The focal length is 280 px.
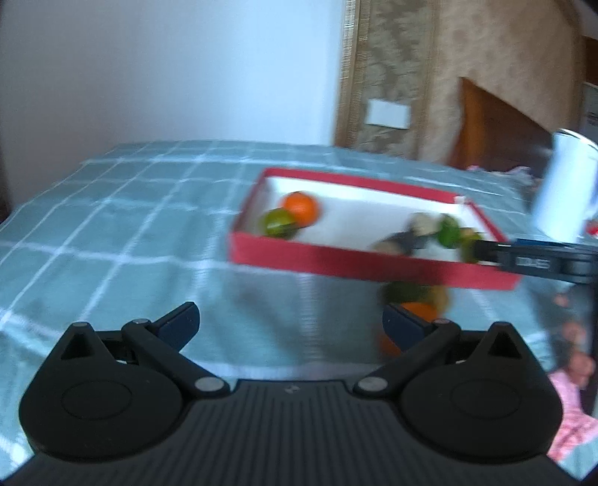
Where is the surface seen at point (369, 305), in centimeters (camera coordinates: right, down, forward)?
(6.4, 5.7, 22.0)

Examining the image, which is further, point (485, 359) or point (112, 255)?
point (112, 255)

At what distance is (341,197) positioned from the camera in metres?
0.398

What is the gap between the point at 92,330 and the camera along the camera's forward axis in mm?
77

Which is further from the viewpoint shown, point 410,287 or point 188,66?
point 188,66

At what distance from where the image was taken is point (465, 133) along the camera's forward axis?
3.265ft

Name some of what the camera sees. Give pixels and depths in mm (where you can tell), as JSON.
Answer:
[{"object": "round orange tangerine", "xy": [419, 312]}, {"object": "red box", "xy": [359, 258], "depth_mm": 229}]

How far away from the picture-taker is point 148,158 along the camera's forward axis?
1.684ft

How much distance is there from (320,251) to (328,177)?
7.57 inches

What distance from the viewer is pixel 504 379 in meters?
0.050

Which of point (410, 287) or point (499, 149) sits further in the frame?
point (499, 149)

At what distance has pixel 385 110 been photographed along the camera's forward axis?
0.882 m

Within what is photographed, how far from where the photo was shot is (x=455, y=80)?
0.950 metres

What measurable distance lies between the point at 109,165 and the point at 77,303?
0.406 m

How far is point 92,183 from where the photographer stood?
38.6 cm

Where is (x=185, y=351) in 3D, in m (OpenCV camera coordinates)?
(-0.071, 0.077, 0.166)

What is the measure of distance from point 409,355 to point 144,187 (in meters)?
0.422

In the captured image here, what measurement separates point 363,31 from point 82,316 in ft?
3.237
